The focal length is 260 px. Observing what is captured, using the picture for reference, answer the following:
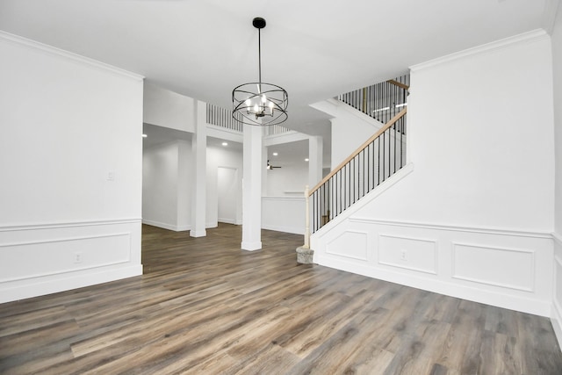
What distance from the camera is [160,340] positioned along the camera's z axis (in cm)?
205

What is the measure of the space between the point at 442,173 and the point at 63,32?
14.8 feet

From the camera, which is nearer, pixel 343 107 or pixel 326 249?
pixel 326 249

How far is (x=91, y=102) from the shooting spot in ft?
10.8

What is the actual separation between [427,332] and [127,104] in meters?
4.35

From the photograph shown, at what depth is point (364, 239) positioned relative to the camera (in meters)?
3.79

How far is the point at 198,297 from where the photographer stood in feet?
9.52

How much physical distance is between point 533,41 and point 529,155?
3.86 feet

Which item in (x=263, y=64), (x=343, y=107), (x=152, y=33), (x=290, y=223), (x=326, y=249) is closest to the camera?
(x=152, y=33)

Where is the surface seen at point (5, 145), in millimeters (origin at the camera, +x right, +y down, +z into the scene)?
(-2912, -446, 2760)

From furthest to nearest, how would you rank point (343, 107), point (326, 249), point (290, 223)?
point (290, 223) → point (343, 107) → point (326, 249)

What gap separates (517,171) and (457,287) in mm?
1413

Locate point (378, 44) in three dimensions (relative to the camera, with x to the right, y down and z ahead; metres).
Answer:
(1.10, -1.60, 2.92)

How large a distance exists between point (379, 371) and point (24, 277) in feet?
12.0

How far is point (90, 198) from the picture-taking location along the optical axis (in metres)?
3.29

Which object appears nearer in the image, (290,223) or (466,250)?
(466,250)

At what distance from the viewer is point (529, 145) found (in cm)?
268

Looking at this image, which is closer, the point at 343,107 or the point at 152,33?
the point at 152,33

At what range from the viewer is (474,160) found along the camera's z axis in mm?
2975

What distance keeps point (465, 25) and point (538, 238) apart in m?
2.24

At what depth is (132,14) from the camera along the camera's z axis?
2422 mm

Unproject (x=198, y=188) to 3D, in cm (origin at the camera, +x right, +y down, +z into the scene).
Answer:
(-222, 2, 706)

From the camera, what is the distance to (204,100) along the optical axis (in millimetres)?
4688
